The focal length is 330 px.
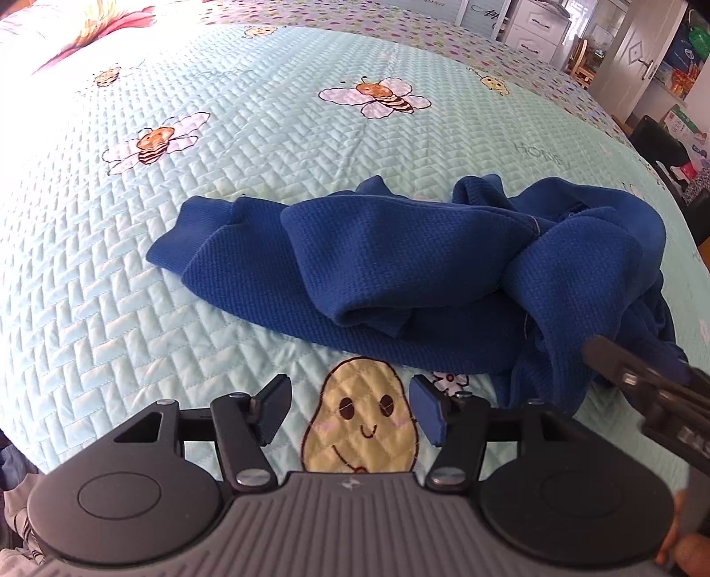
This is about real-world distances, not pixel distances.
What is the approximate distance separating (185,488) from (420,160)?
0.372m

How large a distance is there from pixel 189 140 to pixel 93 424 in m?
0.313

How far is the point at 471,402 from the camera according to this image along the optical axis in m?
0.096

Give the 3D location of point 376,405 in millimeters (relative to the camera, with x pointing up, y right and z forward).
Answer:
(-66, 17, 201)

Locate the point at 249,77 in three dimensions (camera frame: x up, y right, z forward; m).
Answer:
(0.356, -0.160, 0.419)

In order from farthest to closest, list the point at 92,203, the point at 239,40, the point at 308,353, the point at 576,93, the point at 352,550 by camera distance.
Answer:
1. the point at 576,93
2. the point at 239,40
3. the point at 92,203
4. the point at 308,353
5. the point at 352,550

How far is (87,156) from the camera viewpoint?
293mm

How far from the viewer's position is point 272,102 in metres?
0.375

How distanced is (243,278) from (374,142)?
23.8 cm

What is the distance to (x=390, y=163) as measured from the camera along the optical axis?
0.335 meters

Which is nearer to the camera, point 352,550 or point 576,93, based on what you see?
point 352,550

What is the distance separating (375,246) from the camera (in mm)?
175

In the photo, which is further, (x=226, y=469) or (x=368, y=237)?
(x=368, y=237)

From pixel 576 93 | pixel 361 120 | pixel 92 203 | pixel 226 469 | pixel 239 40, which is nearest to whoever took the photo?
pixel 226 469

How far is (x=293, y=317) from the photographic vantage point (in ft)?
0.705

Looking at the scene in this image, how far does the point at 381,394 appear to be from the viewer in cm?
20.6

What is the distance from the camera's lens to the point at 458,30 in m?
0.925

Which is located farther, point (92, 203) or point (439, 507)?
point (92, 203)

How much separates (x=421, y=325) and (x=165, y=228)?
0.734 ft

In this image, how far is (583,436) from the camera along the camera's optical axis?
2.62 inches

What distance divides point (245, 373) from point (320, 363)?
4.9cm

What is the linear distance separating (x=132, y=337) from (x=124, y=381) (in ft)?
0.107

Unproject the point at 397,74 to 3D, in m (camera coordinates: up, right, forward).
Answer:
(0.413, 0.088, 0.497)
